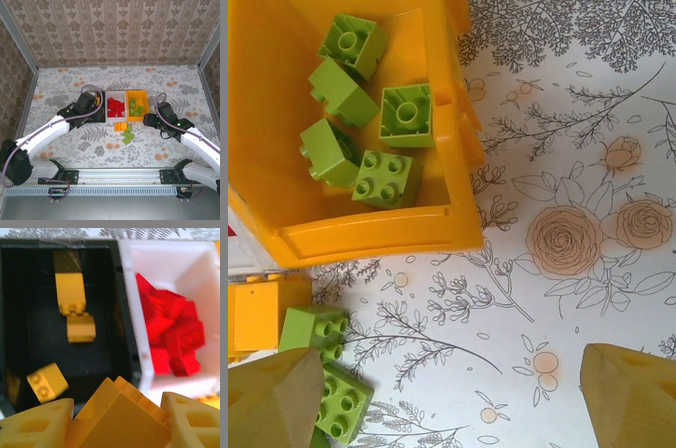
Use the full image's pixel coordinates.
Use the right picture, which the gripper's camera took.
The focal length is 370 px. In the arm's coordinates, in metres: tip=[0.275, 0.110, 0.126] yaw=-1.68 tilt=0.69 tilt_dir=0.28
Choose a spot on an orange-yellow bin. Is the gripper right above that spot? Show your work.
Orange-yellow bin: at (370, 238)
Spot straight below the gripper: (512, 326)
Offset right in the image ≈ -0.065 m
Offset up in the image ≈ 0.047 m
Image right, in the arm's axes = (cos(yaw), sin(yaw)) = (cos(-1.68), sin(-1.68)) = (-0.109, -0.994)
Image up, in the arm's axes = (-sin(yaw), cos(yaw)) = (0.994, -0.109)
Move = offset right · image right + offset up · image up = -0.065 · (-0.109, -0.994) + 0.047 · (0.994, -0.109) = (0.054, 0.059) m
Target = tip + move = (0.275, 0.110) + (0.054, 0.059) = (0.329, 0.169) m
Distance to move = √(0.054² + 0.059²) = 0.080 m
Lined up (within 0.02 m)? 0.080 ≥ 0.02, so no
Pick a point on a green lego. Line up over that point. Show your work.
Green lego: at (342, 401)
Spot straight below the gripper: (512, 326)
Offset right in the image ≈ -0.097 m
Offset up in the image ≈ -0.041 m
Image right, in the arm's axes = (cos(yaw), sin(yaw)) = (cos(-1.68), sin(-1.68)) = (-0.109, -0.994)
Image up, in the arm's axes = (-sin(yaw), cos(yaw)) = (0.994, -0.109)
Move = offset right · image right + offset up · image up = -0.097 · (-0.109, -0.994) + (-0.041) · (0.994, -0.109) = (-0.030, 0.101) m
Target = tip + move = (0.275, 0.110) + (-0.030, 0.101) = (0.245, 0.211) m
Distance to move = √((-0.030)² + 0.101²) = 0.105 m
Lined up already (within 0.02 m)? 0.105 ≥ 0.02, so no
